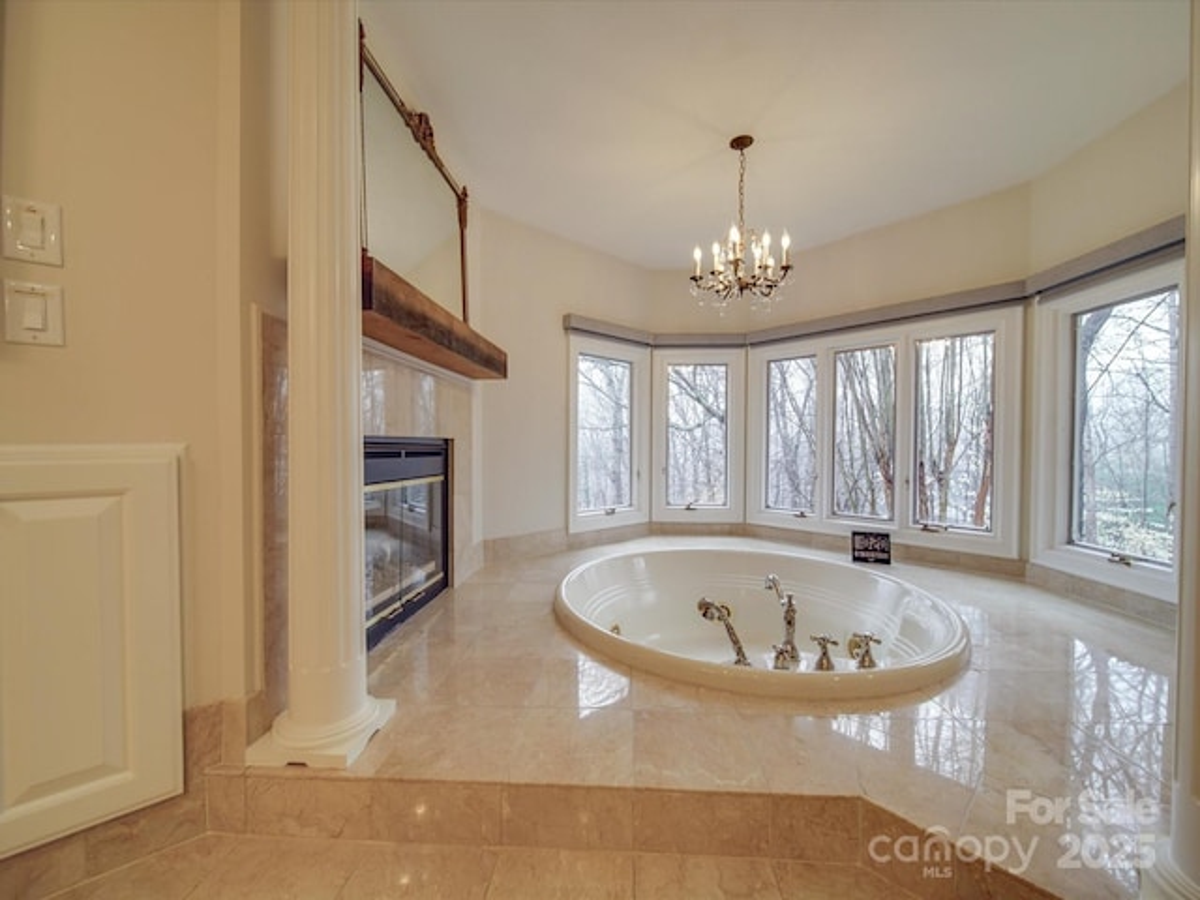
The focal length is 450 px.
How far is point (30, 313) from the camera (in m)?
0.888
